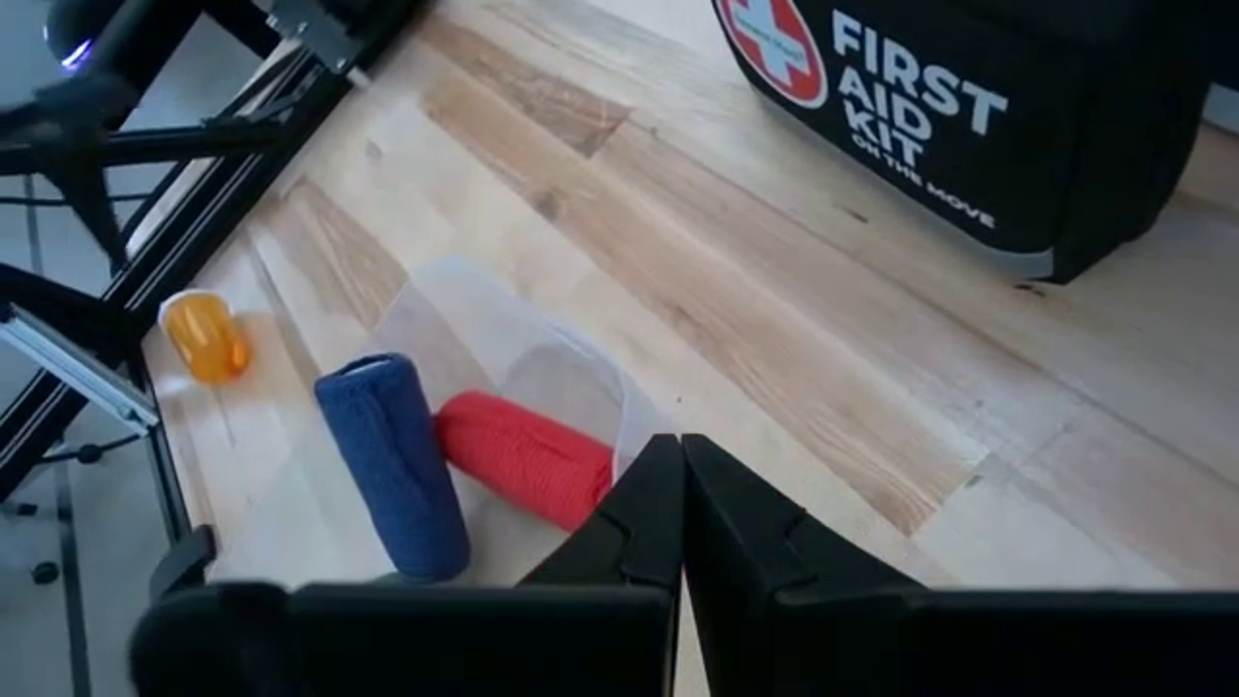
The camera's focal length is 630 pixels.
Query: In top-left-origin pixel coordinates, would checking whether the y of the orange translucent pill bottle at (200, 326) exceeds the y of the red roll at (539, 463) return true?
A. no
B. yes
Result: A.
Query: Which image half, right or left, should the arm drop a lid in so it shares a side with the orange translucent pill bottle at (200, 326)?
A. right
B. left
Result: B.
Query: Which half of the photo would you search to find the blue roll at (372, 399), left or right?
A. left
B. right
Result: A.
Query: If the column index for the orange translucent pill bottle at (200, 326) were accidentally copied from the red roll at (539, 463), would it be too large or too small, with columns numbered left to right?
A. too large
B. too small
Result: A.
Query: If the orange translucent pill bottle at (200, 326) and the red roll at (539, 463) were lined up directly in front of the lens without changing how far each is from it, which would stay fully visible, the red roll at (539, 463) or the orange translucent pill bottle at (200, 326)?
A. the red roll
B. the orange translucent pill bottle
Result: A.
